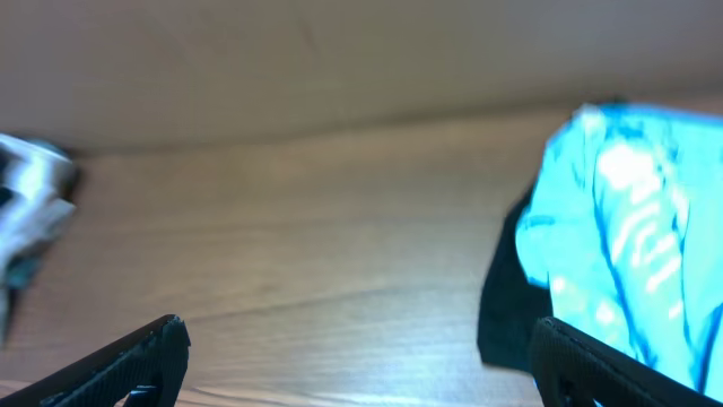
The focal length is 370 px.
The point at (460,339) appears at a camera distance of 38.9cm.
The point at (215,343) appears at a camera distance of 44.1cm.
The point at (102,209) appears at a camera distance of 59.2cm.
The point at (416,311) appears at a camera distance of 41.4cm.
The point at (95,357) appears at a camera distance of 6.8cm.
